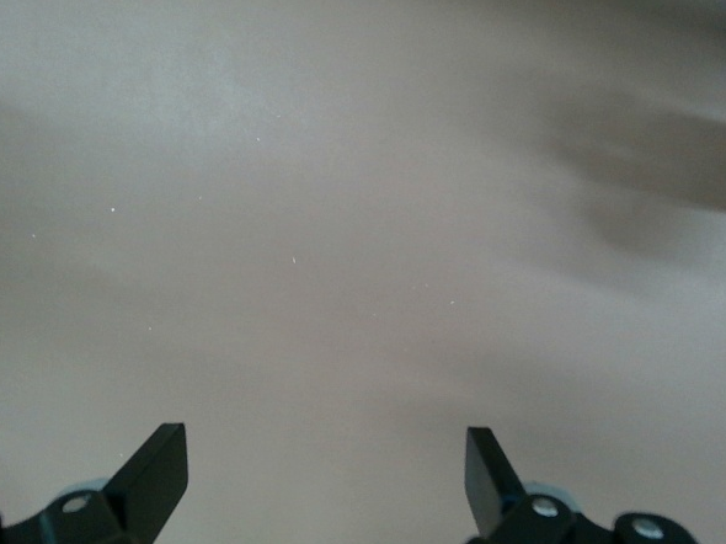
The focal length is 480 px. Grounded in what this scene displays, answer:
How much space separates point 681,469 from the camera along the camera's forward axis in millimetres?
584

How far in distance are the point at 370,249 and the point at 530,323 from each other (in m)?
0.209

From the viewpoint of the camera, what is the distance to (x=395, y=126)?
537mm

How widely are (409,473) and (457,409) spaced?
10.2 centimetres

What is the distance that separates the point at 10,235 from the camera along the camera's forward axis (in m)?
0.566

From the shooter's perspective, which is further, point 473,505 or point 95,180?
point 95,180

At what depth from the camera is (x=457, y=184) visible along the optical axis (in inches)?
21.42

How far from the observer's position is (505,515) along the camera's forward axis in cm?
11.3

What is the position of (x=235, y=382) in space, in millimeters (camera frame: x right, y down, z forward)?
(-156, 135, 584)

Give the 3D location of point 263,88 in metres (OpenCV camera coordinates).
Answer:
(-0.112, -0.209, 0.535)

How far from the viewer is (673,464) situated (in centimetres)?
58.3

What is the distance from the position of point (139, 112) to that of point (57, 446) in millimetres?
430

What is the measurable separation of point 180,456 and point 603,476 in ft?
1.968

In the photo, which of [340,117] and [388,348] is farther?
[388,348]

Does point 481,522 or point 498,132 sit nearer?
point 481,522

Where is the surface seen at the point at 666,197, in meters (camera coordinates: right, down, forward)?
(0.347, -0.085, 0.540)

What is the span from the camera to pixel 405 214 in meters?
0.550

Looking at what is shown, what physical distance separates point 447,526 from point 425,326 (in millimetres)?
261

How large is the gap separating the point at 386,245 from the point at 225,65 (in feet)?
0.899

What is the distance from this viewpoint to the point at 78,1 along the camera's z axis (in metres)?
0.528

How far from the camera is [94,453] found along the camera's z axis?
60.2cm
